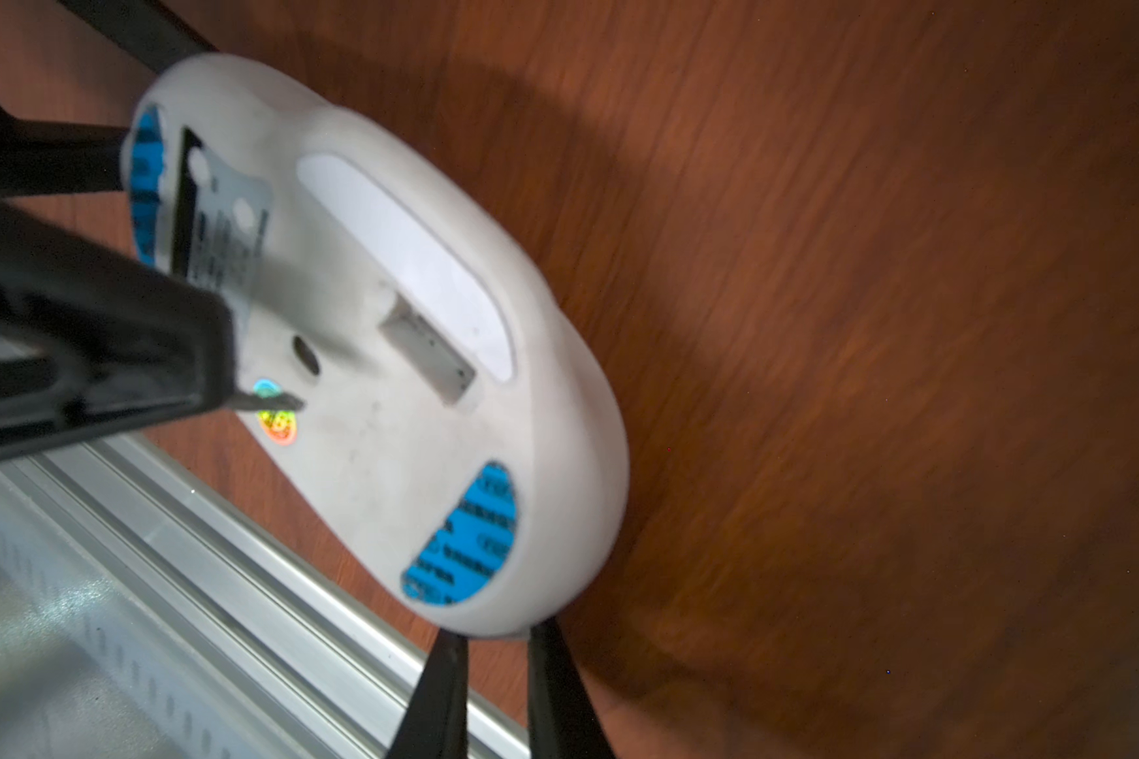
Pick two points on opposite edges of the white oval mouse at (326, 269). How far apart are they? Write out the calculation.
Actual span ≈ 11.1 cm
Endpoints: (162, 75), (589, 582)
Span in pixels = √((589 - 162)² + (582 - 75)²) = 663 px
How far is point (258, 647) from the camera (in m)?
0.15
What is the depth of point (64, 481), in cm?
17.9
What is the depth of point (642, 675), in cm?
9.7
